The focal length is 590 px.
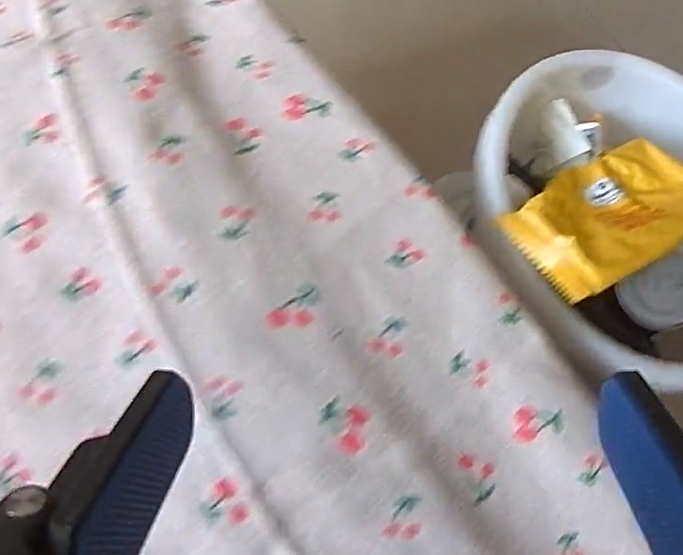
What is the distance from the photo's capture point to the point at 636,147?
27.4 centimetres

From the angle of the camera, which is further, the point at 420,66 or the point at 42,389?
the point at 420,66

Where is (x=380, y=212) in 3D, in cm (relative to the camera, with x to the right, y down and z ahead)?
(1.4, -2.4, 22.0)

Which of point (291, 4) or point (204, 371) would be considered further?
point (291, 4)

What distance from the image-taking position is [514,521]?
0.589 ft

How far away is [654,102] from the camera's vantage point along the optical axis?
304 mm

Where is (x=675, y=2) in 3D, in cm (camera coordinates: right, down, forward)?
(60.8, -49.7, 86.5)

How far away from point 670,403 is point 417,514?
50.1cm

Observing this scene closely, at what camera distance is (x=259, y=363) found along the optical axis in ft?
0.61

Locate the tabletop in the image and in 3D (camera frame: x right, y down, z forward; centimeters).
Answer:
(55, 160), at (-10.9, -4.2, 20.2)

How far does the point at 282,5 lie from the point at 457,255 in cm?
58.8

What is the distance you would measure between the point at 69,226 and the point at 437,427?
0.14 metres

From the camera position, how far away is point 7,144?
201 mm

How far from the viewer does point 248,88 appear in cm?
23.5

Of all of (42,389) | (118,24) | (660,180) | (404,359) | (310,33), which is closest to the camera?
(42,389)

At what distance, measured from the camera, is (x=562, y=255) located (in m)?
0.22

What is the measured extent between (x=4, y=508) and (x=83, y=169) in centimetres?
15.6

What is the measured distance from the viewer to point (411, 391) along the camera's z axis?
0.633 ft
